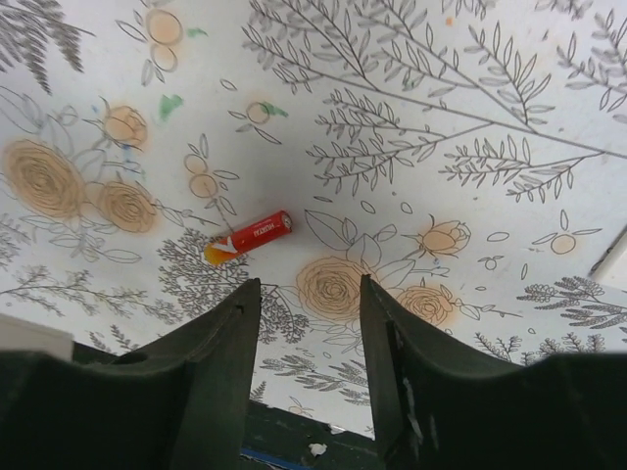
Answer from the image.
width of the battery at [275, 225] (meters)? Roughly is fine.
0.01 m.

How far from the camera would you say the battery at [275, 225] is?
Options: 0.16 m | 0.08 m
0.16 m

